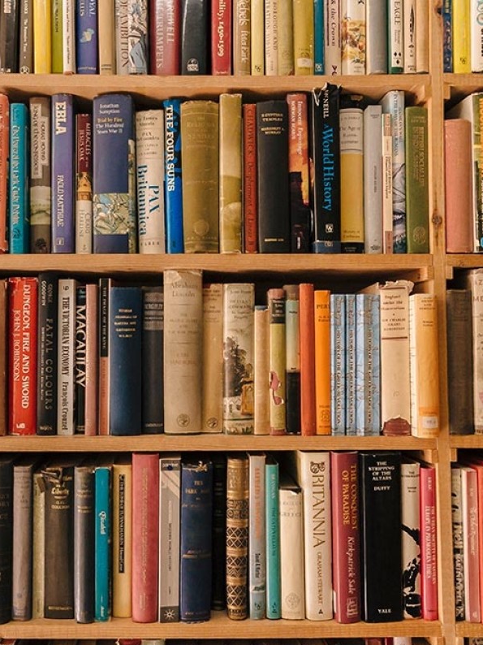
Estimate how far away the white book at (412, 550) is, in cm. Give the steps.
Edges: (410, 463), (412, 619)
Real size ≈ 26.7 cm
Size in pixels = √((412 − 410)² + (619 − 463)²) = 156 px
Focal length ≈ 700 px
Distance from the camera = focal length × real size ÷ size in pixels = 700 × 26.7 ÷ 156 = 119.8 cm
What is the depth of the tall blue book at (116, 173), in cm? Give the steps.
Edges: (112, 93), (112, 253)
Real size ≈ 27.7 cm
Size in pixels = 253 − 93 = 160 px
Distance from the camera = focal length × real size ÷ size in pixels = 700 × 27.7 ÷ 160 = 121.2 cm
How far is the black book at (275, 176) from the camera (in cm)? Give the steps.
Edges: (271, 99), (274, 253)
Real size ≈ 26.5 cm
Size in pixels = √((274 − 271)² + (253 − 99)²) = 154 px
Distance from the camera = focal length × real size ÷ size in pixels = 700 × 26.5 ÷ 154 = 120.5 cm
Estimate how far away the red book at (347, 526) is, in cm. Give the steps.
Edges: (344, 452), (347, 623)
Real size ≈ 28.9 cm
Size in pixels = √((347 − 344)² + (623 − 452)²) = 171 px
Distance from the camera = focal length × real size ÷ size in pixels = 700 × 28.9 ÷ 171 = 118.3 cm
